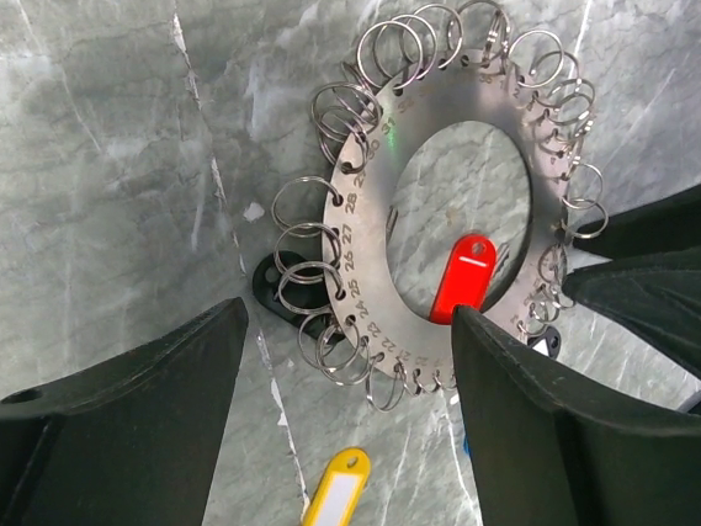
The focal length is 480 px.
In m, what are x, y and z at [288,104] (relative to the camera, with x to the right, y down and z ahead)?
(-0.020, -0.052, 0.157)

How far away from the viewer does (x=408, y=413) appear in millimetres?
226

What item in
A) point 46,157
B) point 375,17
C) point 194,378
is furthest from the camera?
point 375,17

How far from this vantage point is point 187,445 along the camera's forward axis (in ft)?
0.347

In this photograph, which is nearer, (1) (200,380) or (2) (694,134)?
(1) (200,380)

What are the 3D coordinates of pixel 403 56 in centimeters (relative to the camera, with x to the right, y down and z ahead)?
(1.9, -7.5, 17.3)

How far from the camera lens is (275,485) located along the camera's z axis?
0.199 metres

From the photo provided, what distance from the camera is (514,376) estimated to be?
0.290 feet

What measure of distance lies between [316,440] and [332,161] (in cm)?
11.5

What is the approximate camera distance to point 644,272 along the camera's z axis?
0.190m

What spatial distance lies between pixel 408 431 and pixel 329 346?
0.230 feet

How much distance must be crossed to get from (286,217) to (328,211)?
1.5cm

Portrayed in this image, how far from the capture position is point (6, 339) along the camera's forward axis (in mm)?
137

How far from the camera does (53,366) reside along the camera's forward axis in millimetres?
145

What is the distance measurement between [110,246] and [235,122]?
0.174 feet

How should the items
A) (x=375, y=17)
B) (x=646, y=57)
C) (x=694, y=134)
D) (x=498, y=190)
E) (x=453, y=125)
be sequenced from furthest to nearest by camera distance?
(x=694, y=134) → (x=646, y=57) → (x=498, y=190) → (x=453, y=125) → (x=375, y=17)

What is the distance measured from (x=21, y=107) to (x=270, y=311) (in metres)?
0.094

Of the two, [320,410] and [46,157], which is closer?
[46,157]

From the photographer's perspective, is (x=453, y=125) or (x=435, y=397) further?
(x=435, y=397)

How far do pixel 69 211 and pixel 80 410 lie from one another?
0.284 feet

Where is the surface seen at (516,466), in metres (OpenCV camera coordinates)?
(0.030, 0.036, 0.085)

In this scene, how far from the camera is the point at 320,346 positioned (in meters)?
0.189

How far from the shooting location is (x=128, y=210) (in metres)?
0.143
